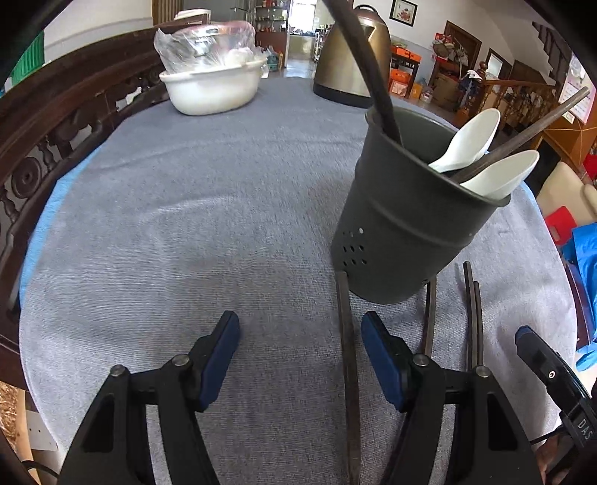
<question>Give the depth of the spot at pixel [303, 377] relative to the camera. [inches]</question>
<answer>4.6 in.</answer>
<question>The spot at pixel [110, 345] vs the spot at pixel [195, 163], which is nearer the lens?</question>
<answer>The spot at pixel [110, 345].</answer>
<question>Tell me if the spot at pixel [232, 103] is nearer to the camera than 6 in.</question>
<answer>No.</answer>
